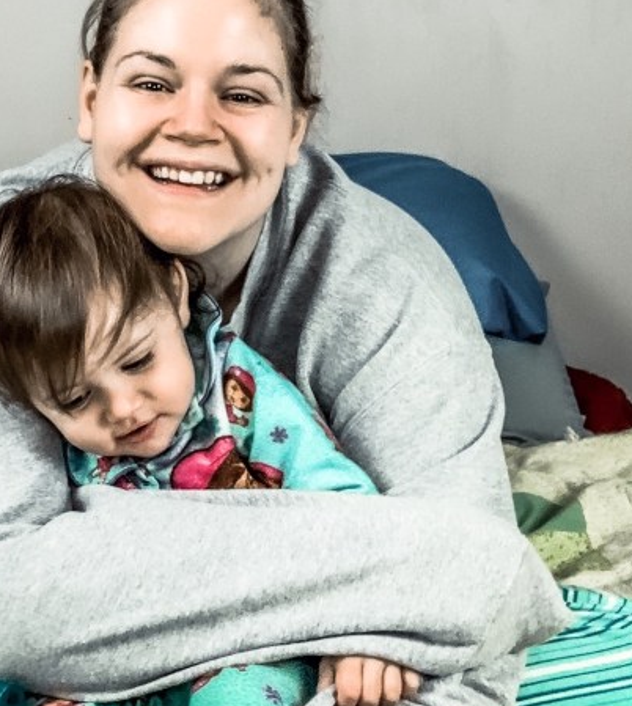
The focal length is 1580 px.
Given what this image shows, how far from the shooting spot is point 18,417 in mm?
1324

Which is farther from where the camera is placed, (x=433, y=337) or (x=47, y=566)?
(x=433, y=337)

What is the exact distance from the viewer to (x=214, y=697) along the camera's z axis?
46.1 inches

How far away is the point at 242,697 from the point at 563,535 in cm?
82

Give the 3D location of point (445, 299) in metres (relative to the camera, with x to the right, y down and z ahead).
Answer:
(0.12, -0.05, 1.53)

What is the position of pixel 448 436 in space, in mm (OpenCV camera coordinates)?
(118, 74, 1420)

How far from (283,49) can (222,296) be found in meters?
0.25

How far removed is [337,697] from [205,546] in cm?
15

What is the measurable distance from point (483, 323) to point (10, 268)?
4.15 ft

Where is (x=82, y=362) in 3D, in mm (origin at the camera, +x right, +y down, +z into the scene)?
(-185, 7, 1249)

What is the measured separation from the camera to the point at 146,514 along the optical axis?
1223mm

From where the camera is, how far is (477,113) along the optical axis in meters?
2.83

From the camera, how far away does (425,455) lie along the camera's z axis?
4.62 ft

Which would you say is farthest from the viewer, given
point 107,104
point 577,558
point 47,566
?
point 577,558

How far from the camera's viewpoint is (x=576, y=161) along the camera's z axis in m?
2.88

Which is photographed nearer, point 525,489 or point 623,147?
point 525,489

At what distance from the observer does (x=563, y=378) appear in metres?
2.49

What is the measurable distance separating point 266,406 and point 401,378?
0.15 m

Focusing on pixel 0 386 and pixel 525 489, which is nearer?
pixel 0 386

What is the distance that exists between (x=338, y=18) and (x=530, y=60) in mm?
347

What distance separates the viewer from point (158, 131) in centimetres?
140

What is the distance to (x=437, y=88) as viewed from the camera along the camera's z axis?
9.20 feet

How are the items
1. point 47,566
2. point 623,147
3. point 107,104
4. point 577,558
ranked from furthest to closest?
point 623,147 > point 577,558 > point 107,104 > point 47,566
